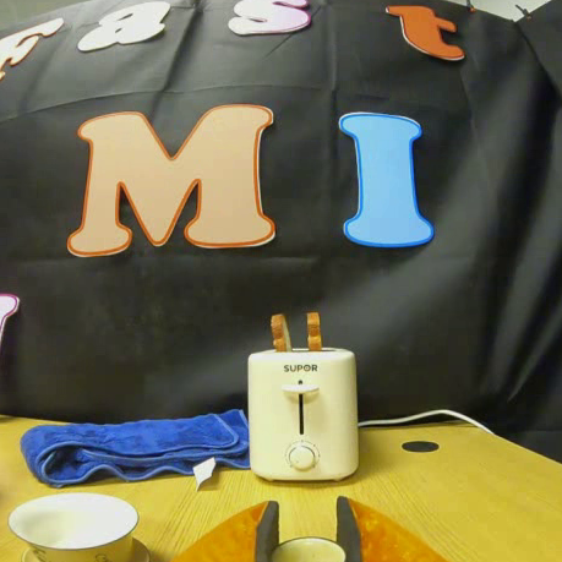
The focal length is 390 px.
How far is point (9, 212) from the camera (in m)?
0.681
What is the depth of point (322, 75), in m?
0.730
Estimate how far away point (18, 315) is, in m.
0.716
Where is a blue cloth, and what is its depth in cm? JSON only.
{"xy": [140, 449], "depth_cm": 52.4}
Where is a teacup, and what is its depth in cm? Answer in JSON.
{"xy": [74, 525], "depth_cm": 23.0}
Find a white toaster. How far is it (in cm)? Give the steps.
Position in the image: (303, 419)
Endpoints: (247, 416), (356, 413)
Size in the image = √((356 − 247)² + (416 − 413)²) = 109 px
Real size ≈ 14.2 cm
Depth = focal length × real size ÷ size in the image = 390 × 14.2 ÷ 109 = 50.8 cm
